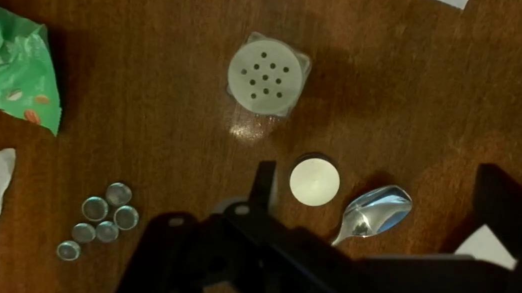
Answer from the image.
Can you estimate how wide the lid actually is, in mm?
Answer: 42
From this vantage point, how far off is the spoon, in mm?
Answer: 299
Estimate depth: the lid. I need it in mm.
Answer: 303
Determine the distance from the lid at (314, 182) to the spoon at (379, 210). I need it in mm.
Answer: 57
